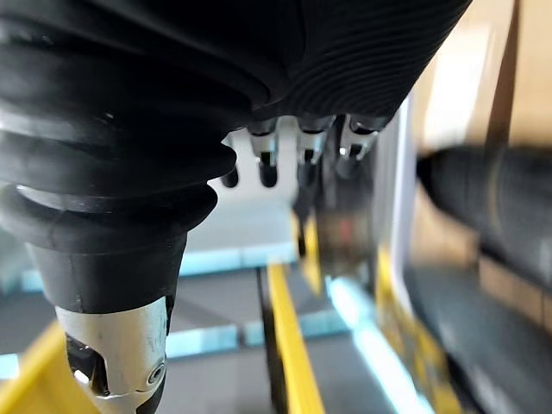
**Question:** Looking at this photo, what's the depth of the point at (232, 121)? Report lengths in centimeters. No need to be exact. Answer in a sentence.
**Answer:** The point at (232, 121) appears at a camera distance of 6cm.

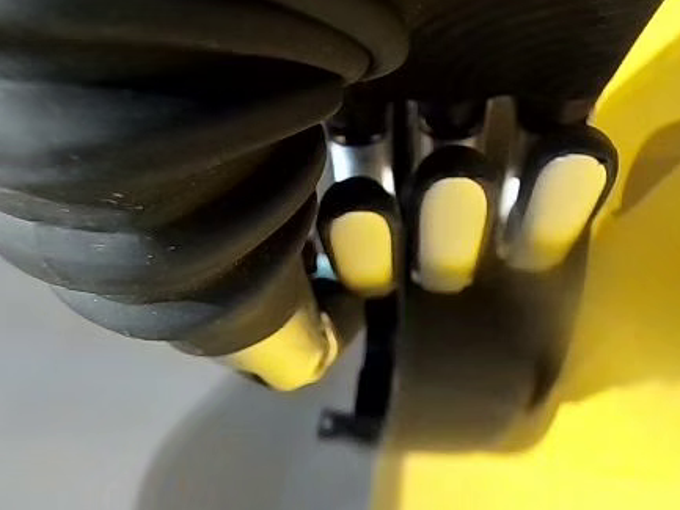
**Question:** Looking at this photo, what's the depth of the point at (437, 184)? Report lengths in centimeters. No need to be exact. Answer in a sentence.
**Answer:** The point at (437, 184) appears at a camera distance of 9cm.

